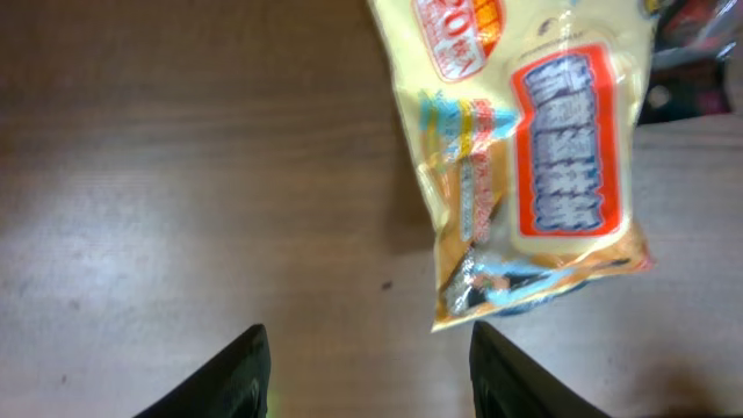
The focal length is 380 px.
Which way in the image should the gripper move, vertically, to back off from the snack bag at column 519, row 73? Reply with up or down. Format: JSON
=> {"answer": "down"}
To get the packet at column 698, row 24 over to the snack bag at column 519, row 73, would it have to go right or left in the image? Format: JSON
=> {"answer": "left"}
